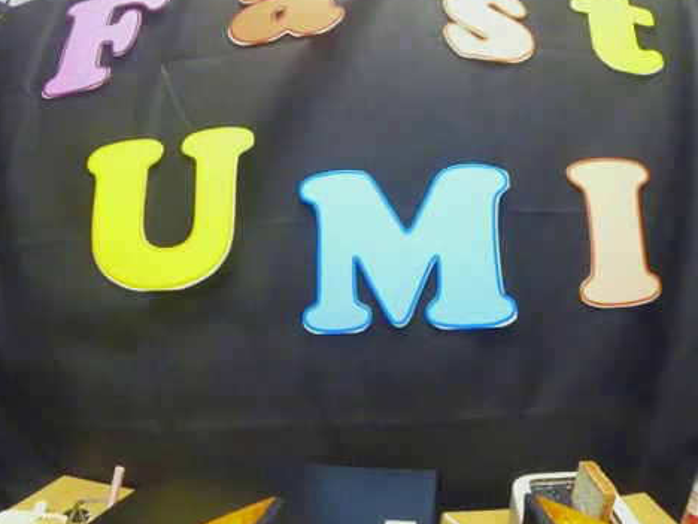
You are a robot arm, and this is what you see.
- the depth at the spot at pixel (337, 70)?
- The depth is 85.9 cm.
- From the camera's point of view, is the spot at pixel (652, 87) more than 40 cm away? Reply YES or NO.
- YES
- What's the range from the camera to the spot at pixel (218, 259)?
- About 80.2 cm from the camera.
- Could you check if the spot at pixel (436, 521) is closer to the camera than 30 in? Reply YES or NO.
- YES
